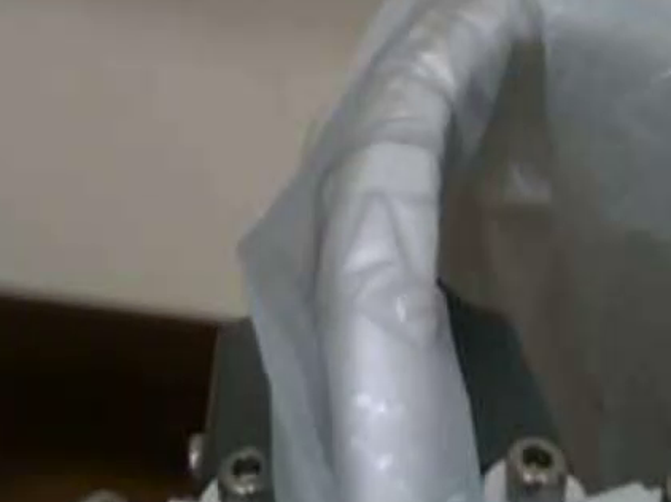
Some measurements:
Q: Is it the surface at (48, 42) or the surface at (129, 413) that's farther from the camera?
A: surface at (129, 413)
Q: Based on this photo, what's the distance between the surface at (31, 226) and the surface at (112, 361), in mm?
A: 367
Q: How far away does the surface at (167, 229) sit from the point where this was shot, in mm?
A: 339
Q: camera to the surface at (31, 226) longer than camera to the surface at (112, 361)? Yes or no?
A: no
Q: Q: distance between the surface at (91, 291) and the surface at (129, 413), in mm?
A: 329
